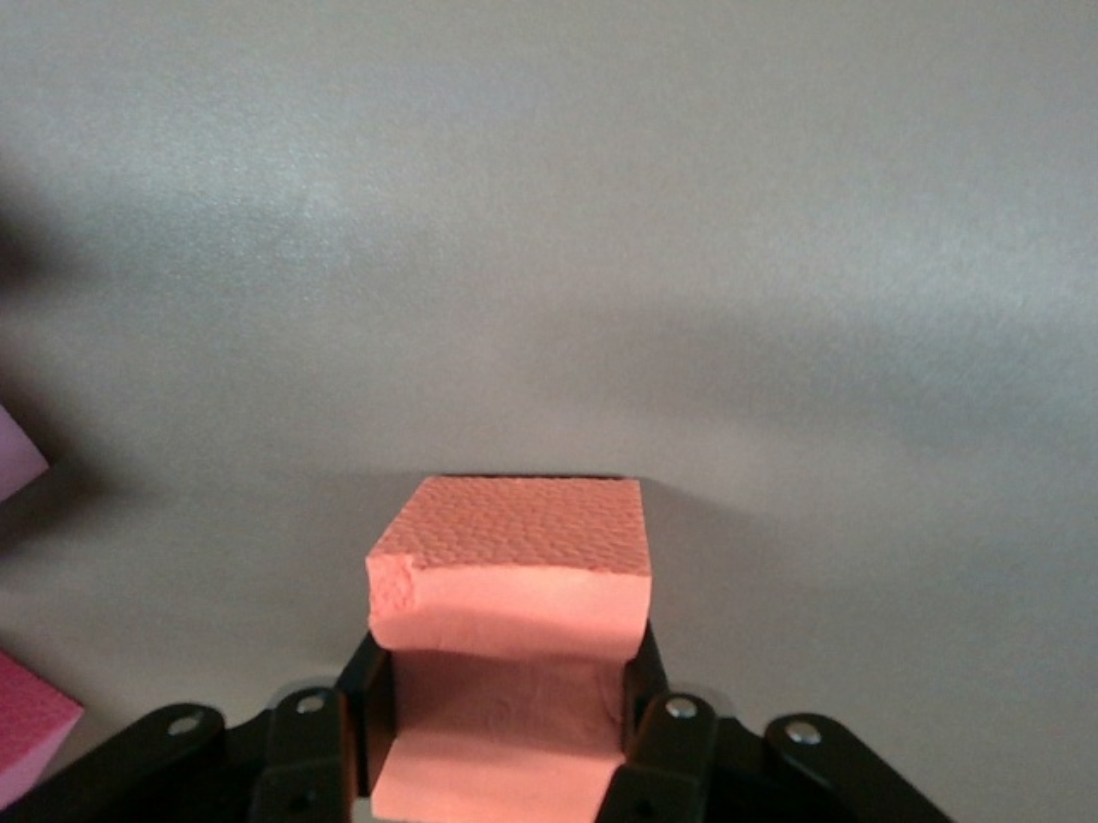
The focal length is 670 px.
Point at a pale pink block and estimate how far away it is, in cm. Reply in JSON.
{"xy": [512, 582], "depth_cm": 13.4}
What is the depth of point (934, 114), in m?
0.166
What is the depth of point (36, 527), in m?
0.204
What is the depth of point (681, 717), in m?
0.113
